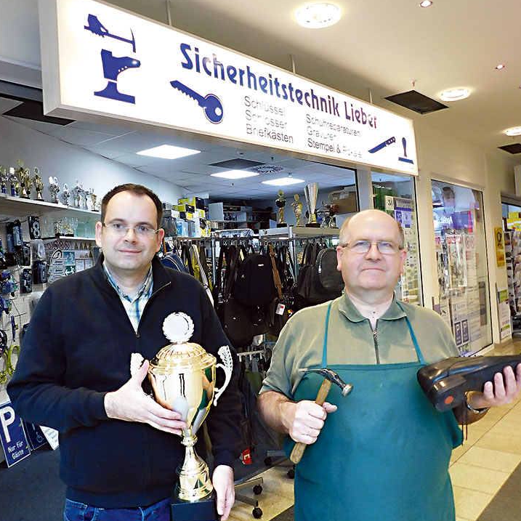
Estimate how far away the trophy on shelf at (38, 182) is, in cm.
493.0
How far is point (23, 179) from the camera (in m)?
4.730
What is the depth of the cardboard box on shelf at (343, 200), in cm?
551.2
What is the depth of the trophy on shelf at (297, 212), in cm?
458.2
